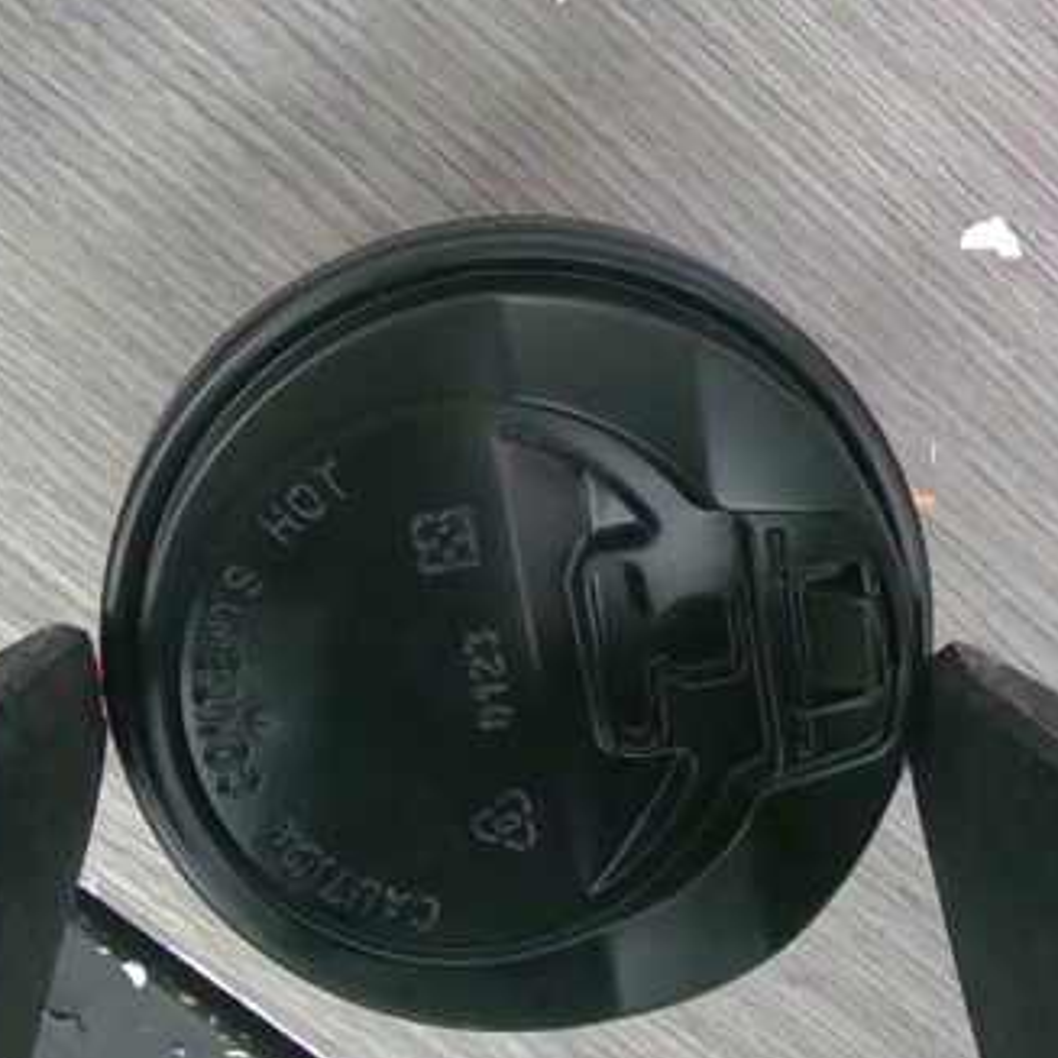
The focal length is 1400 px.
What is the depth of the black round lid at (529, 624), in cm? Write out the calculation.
Real size ~ 8.2 cm
Endpoints: (105, 624), (926, 624)
Size in pixels = 926 - 105 = 821 px
Distance = focal length * real size / size in pixels = 1400 * 8.2 / 821 = 14.0 cm
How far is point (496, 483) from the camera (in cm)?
13.4
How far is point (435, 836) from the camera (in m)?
0.140
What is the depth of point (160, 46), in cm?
22.4
